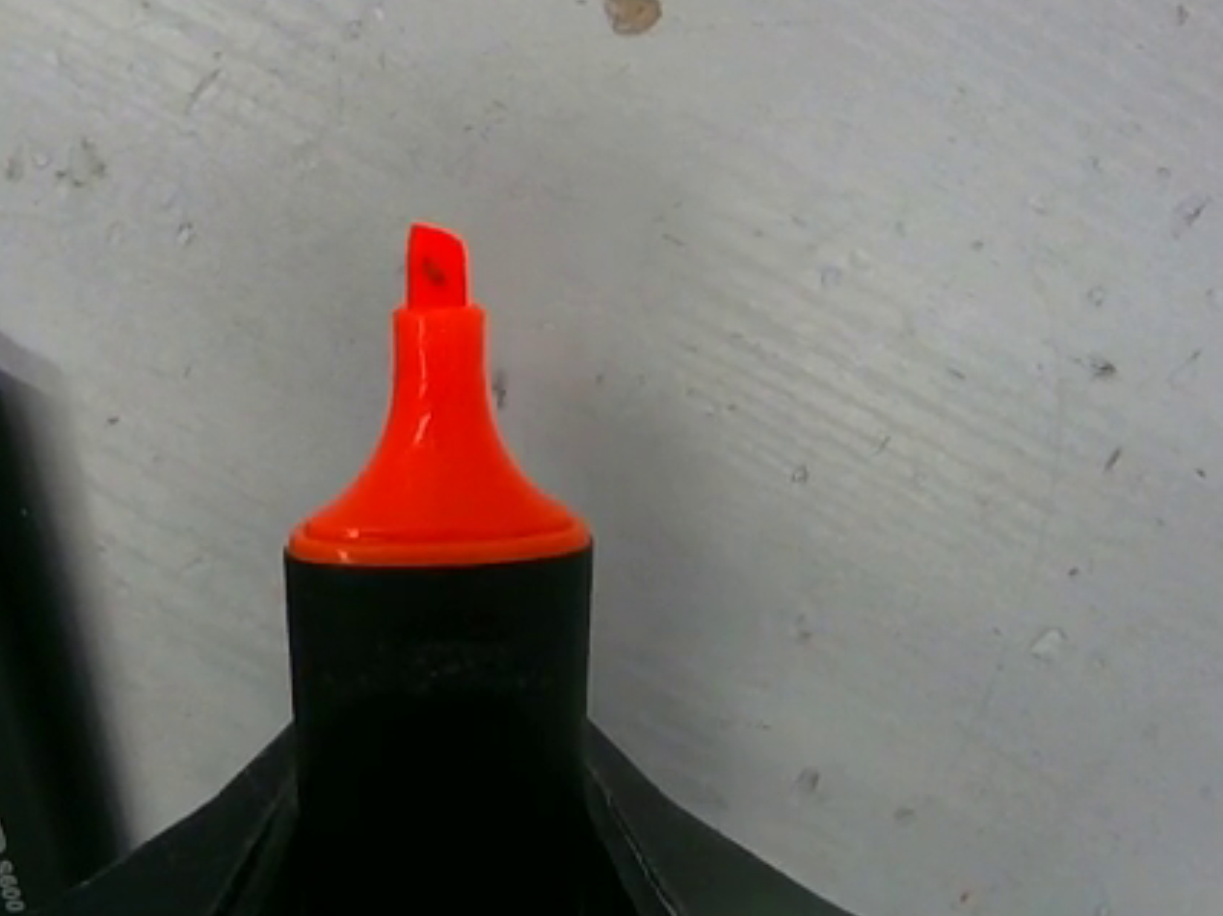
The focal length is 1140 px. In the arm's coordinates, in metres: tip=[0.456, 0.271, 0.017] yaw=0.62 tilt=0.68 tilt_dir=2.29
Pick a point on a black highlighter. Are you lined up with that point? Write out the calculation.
Black highlighter: pixel (438, 692)
Going straight down, the gripper lands at: (440, 672)
Gap right in the image ~ 0.004 m
Gap up in the image ~ 0.013 m
Image right, in the arm's axes = (cos(yaw), sin(yaw)) = (cos(0.62), sin(0.62)) = (0.814, 0.581)
Image up, in the arm's axes = (-sin(yaw), cos(yaw)) = (-0.581, 0.814)
Move = gap right * image right + gap up * image up = 0.004 * (0.814, 0.581) + 0.013 * (-0.581, 0.814) = (-0.004, 0.013) m
Target = tip + move = (0.456, 0.271) + (-0.004, 0.013) = (0.452, 0.284) m
Distance to move = sqrt((-0.004)**2 + 0.013**2) = 0.014 m
Lined up (within 0.02 m)? 0.014 < 0.02, so yes
